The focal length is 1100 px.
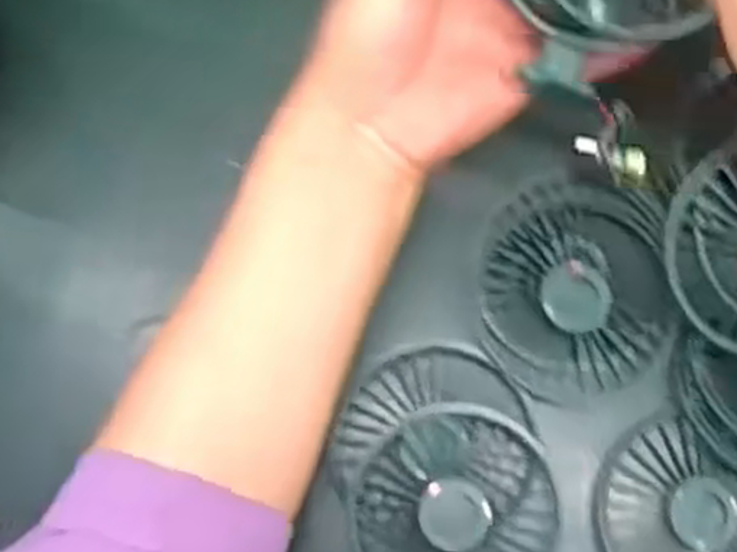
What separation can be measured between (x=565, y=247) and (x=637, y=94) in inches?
2.80

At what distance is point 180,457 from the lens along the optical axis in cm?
39.9

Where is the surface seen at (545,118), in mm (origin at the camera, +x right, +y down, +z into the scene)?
(74, -66, 455)

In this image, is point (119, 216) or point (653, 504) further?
point (119, 216)

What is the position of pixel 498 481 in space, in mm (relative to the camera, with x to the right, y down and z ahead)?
(56, 88, 467)

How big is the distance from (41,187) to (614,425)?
0.29 m

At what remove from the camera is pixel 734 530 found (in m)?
0.45

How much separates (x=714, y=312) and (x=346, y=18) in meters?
0.19

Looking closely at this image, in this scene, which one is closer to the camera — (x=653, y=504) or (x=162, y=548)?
(x=162, y=548)

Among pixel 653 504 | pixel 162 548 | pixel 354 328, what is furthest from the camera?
pixel 653 504

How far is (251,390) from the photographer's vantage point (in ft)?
1.32

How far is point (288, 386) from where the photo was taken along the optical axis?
1.335ft

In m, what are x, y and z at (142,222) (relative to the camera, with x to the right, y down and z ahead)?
(-0.113, -0.027, 0.558)

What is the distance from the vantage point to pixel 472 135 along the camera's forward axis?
416mm

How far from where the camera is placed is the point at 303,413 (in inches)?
16.39

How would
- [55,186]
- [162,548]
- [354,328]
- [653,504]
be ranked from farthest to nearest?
[55,186], [653,504], [354,328], [162,548]

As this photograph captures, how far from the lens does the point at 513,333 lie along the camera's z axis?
47.1cm

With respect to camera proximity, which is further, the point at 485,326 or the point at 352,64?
the point at 485,326

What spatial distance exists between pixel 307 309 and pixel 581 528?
0.16 metres

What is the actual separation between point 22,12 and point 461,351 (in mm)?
250

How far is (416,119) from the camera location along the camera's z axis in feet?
1.32

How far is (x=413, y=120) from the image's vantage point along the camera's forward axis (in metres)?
0.40

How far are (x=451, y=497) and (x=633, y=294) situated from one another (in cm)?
11.9
